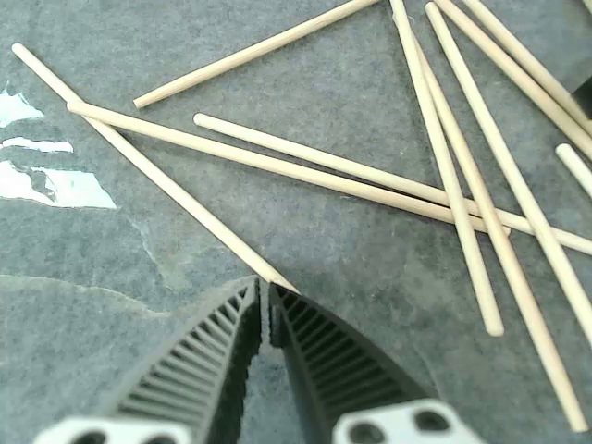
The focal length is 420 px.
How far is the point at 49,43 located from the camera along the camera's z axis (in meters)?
0.206

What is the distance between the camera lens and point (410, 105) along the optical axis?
0.194 metres

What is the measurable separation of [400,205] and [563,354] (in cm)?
8.1

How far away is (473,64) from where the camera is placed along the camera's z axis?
20.3 cm

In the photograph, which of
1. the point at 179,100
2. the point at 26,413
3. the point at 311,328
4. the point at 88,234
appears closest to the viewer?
the point at 311,328

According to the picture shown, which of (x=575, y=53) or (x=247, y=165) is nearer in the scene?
(x=247, y=165)

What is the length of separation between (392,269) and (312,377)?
8.7 cm

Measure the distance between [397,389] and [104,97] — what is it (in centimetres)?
18.0

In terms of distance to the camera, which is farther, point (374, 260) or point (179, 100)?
point (179, 100)

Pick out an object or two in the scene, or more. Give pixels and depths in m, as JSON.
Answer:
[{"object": "long chopstick", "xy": [156, 176], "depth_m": 0.177}]

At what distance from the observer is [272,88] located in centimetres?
19.7

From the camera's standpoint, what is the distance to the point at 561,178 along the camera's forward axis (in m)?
0.181

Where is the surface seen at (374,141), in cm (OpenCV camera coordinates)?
(3.6, -3.6, 18.7)

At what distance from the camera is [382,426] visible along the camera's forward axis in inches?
2.81

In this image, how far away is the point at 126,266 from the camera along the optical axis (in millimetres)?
164

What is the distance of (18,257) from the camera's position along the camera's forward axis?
0.166 meters

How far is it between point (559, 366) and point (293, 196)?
118 mm

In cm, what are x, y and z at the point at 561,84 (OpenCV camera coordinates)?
(12.7, -6.5, 19.9)
